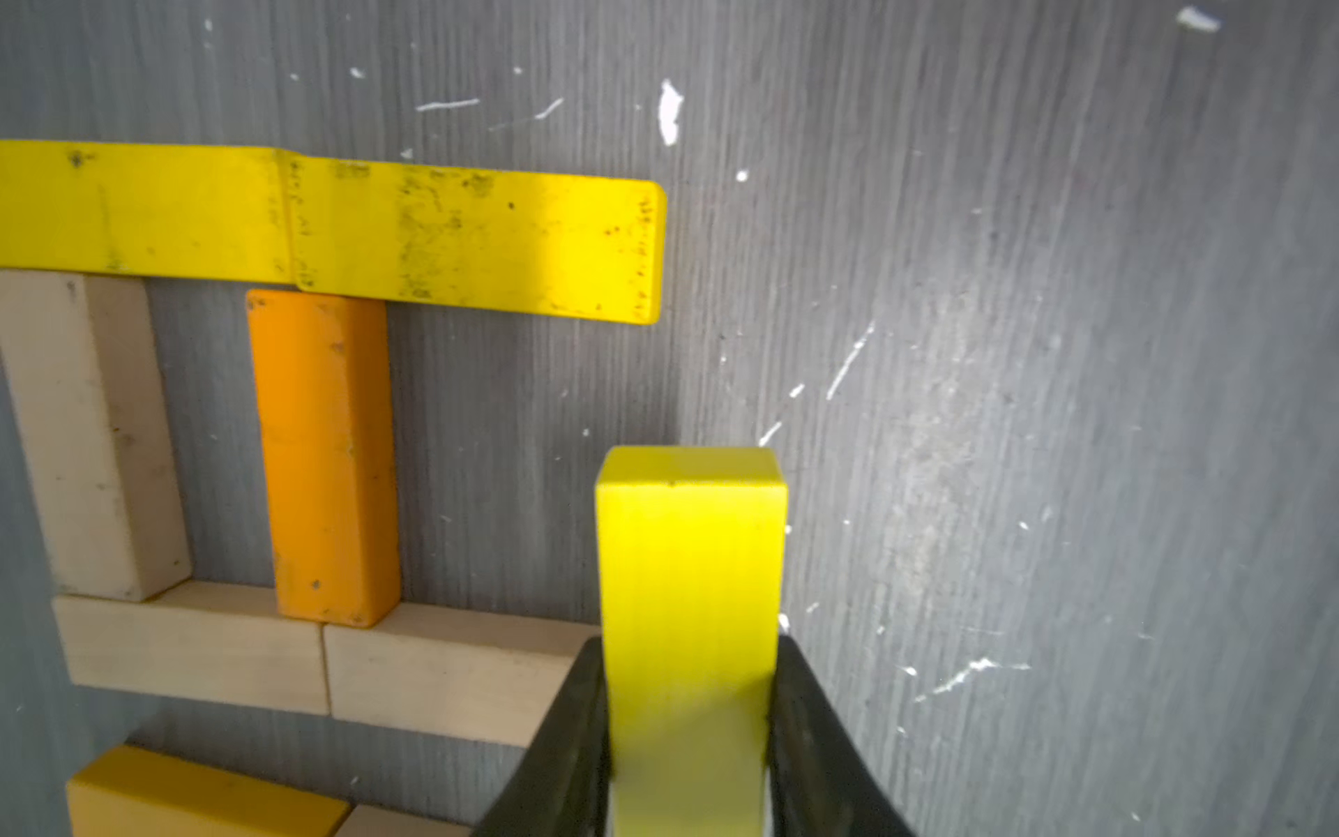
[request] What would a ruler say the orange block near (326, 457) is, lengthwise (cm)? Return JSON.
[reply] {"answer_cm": 8.5}
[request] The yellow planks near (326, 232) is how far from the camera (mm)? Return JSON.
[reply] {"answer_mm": 113}
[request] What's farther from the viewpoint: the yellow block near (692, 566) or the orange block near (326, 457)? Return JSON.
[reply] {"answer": "orange block"}
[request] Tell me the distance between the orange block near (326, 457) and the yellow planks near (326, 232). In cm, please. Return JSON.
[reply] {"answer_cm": 5.4}
